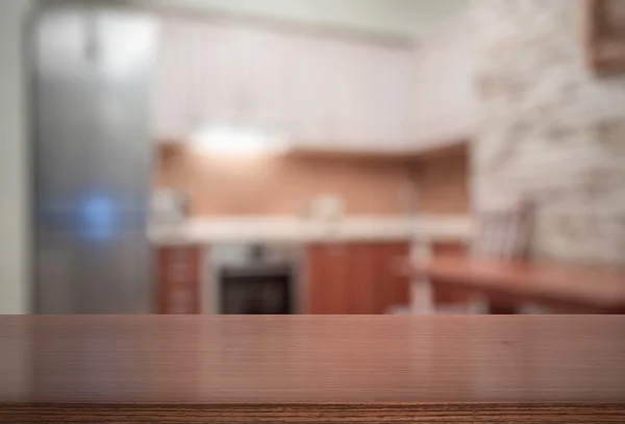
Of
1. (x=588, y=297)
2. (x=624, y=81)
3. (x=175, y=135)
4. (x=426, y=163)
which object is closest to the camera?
(x=588, y=297)

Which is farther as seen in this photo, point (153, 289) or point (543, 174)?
point (153, 289)

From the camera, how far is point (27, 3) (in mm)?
3082

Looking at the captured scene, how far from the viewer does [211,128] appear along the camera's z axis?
4.08 m

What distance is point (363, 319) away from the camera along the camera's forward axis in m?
0.52

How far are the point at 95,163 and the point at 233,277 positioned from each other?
1.23m

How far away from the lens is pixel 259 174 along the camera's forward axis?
467cm

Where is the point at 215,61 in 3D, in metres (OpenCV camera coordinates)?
(-0.74, -1.13, 4.20)

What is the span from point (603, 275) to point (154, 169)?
312 cm

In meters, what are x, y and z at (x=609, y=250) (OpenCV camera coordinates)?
(1.25, 0.16, 2.34)

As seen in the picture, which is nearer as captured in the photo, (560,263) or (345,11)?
(560,263)

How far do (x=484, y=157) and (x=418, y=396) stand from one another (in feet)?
9.99

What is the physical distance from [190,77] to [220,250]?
1.32 meters

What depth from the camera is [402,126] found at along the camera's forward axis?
15.8ft

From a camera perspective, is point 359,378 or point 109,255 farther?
point 109,255

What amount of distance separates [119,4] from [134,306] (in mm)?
2067

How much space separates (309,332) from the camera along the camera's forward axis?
0.45m

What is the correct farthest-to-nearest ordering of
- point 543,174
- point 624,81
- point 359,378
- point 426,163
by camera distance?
point 426,163 → point 543,174 → point 624,81 → point 359,378

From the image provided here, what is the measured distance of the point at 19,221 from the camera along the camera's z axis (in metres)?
2.93

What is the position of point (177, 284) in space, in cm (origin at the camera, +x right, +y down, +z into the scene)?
(-91, 49, 373)

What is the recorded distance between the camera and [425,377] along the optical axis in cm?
32

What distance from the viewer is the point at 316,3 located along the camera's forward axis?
450 cm

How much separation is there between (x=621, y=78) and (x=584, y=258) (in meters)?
0.78
